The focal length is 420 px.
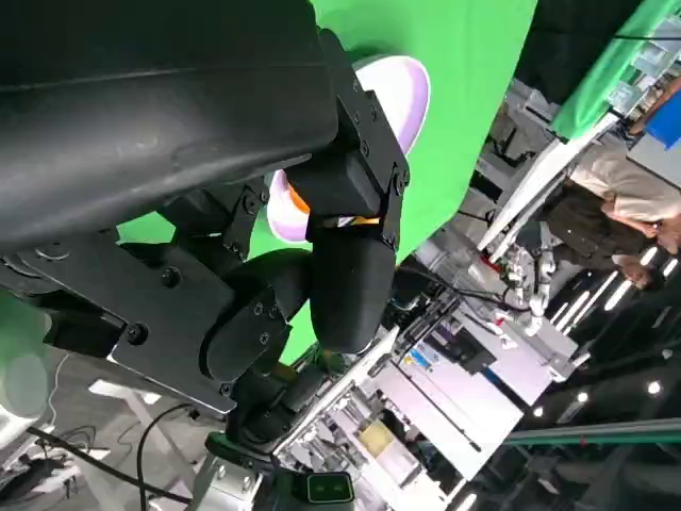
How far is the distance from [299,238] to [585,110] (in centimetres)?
80.6

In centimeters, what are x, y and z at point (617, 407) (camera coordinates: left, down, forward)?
(-238.4, 132.4, 364.3)

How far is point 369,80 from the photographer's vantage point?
0.336 meters

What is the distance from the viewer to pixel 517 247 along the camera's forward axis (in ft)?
9.210

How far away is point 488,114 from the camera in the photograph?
659 mm

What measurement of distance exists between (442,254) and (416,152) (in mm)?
2236

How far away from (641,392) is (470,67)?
396.4 centimetres

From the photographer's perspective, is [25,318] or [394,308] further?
[394,308]

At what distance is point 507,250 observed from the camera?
9.479 feet

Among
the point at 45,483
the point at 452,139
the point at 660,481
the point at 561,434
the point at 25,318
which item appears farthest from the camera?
the point at 561,434

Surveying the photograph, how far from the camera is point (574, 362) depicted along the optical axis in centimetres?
306.8

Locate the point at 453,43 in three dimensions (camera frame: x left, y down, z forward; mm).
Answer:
(-108, -216, 419)

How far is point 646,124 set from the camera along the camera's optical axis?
912mm

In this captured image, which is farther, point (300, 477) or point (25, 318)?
point (25, 318)

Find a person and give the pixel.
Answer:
(628, 197)

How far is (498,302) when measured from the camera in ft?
8.858

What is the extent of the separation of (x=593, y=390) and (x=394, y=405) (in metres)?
1.983

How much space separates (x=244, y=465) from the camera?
0.950 feet
